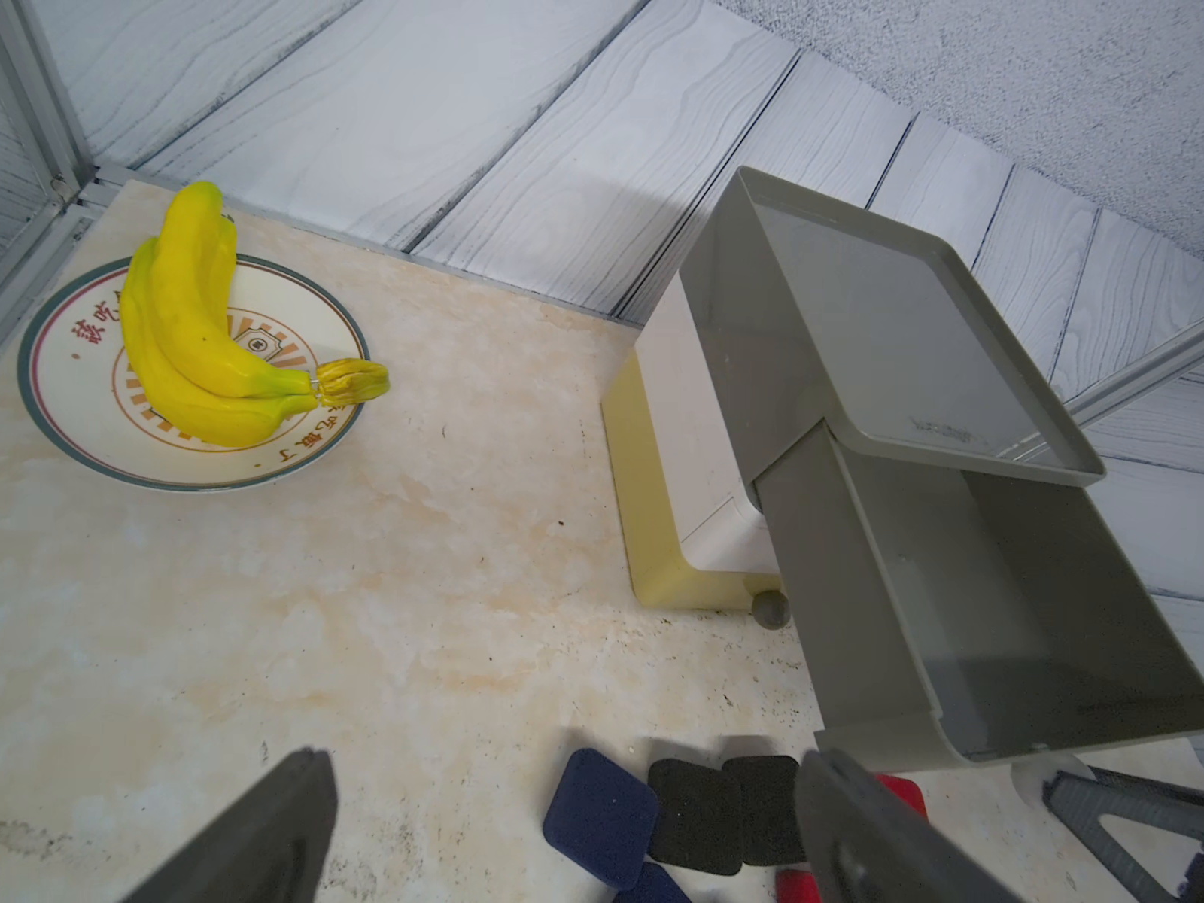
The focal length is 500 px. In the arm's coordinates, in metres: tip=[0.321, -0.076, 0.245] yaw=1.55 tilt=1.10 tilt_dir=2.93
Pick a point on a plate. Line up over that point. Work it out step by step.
Plate: at (84, 399)
Going straight down, the gripper lands at: (401, 813)
Error right in the image ~ -0.225 m
Error up in the image ~ 0.200 m
Image right, in the arm's axes = (cos(yaw), sin(yaw)) = (cos(1.55), sin(1.55)) = (0.021, 1.000)
Image up, in the arm's axes = (-sin(yaw), cos(yaw)) = (-1.000, 0.021)
Move = error right * image right + error up * image up = -0.225 * (0.021, 1.000) + 0.200 * (-1.000, 0.021) = (-0.205, -0.221) m
Target = tip + move = (0.321, -0.076) + (-0.205, -0.221) = (0.116, -0.297) m
Length of the move = sqrt((-0.205)**2 + (-0.221)**2) = 0.301 m
Lined up already (within 0.02 m)? 0.301 >= 0.02, so no
